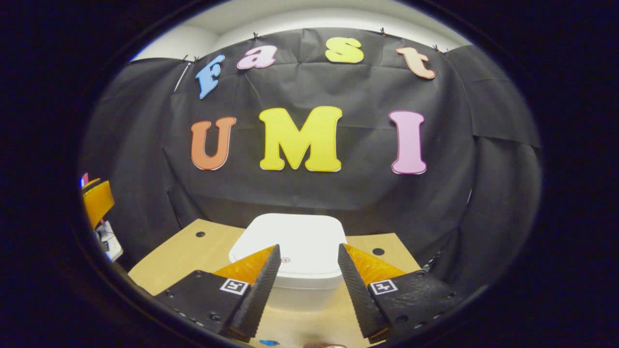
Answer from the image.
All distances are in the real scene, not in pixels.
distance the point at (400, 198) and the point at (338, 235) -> 46.1 centimetres.
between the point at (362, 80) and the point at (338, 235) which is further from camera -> The point at (362, 80).
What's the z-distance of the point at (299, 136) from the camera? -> 60.4 centimetres.
